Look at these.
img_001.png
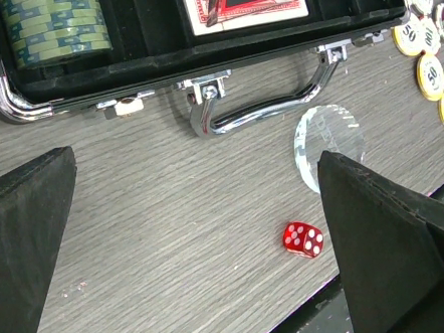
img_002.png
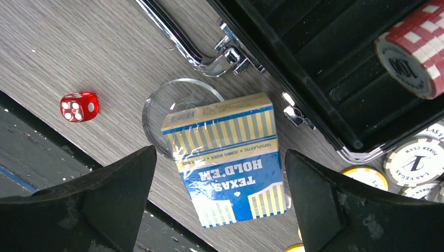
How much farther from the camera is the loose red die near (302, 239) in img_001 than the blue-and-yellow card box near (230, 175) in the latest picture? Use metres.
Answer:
0.122 m.
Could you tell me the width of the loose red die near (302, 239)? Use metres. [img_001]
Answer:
0.026 m.
